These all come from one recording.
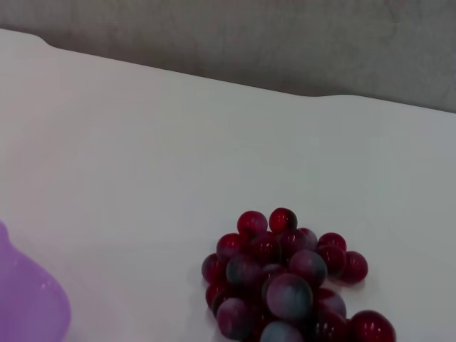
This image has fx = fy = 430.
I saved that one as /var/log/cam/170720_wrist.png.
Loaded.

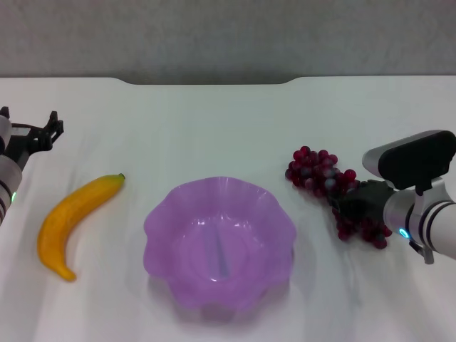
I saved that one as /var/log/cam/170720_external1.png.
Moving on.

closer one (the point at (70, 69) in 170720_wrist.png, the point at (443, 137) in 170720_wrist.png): The point at (443, 137) in 170720_wrist.png
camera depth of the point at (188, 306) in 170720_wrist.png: 25 centimeters
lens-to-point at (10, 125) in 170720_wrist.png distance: 39 centimeters
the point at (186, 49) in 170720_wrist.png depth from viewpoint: 51 centimeters
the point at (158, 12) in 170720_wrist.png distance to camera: 50 centimeters
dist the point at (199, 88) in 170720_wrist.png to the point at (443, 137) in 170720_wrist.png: 25 centimeters
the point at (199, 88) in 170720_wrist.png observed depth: 47 centimeters
